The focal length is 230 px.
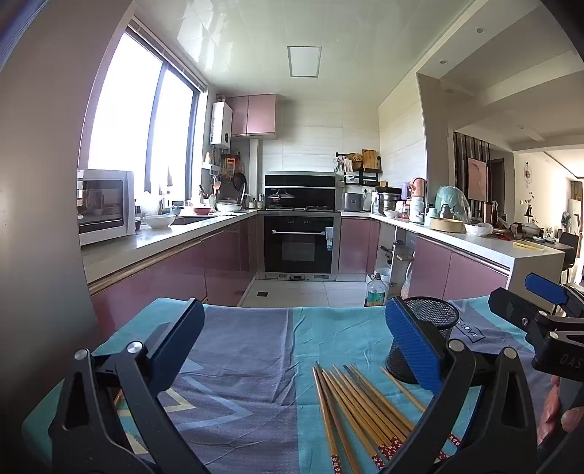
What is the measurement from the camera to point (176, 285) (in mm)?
807

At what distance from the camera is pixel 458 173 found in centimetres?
273.4

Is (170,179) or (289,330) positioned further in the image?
(170,179)

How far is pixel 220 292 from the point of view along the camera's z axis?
54.02 inches

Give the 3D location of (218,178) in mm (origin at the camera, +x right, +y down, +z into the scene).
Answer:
(-877, -664, 2423)

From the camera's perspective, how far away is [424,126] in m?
1.55

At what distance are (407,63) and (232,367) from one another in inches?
94.65

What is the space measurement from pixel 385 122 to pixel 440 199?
59.95 inches

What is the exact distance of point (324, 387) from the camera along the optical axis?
0.23 m

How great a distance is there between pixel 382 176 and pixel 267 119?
5.403 feet

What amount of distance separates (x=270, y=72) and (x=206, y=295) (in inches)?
86.52

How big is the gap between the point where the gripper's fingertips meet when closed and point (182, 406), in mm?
210

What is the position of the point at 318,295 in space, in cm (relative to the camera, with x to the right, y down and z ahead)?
(23.4, 58.3, 213.7)

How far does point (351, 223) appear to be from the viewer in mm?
2370

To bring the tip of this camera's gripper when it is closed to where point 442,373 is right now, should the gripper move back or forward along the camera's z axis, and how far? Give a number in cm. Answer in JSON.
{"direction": "back", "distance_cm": 7.5}

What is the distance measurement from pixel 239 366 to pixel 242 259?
1.71 metres

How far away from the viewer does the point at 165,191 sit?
1399mm

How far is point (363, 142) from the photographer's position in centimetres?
274.8

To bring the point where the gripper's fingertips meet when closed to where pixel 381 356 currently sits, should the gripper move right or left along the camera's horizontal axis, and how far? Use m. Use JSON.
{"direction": "right", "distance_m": 0.132}

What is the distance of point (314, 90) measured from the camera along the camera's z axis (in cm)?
233.0

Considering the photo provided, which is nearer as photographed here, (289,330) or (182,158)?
(289,330)

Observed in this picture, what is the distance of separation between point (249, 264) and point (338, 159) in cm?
173.3

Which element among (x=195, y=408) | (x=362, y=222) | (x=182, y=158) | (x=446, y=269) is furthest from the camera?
(x=362, y=222)

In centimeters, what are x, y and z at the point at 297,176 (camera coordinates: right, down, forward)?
(4.0, -73.8, 273.9)

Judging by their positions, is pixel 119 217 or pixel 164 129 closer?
pixel 119 217

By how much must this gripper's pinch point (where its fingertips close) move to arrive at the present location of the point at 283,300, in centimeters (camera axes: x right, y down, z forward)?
(-10.1, 56.6, 188.4)

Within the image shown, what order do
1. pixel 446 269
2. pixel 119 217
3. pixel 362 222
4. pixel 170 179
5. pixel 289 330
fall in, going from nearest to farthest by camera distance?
pixel 289 330
pixel 119 217
pixel 446 269
pixel 170 179
pixel 362 222
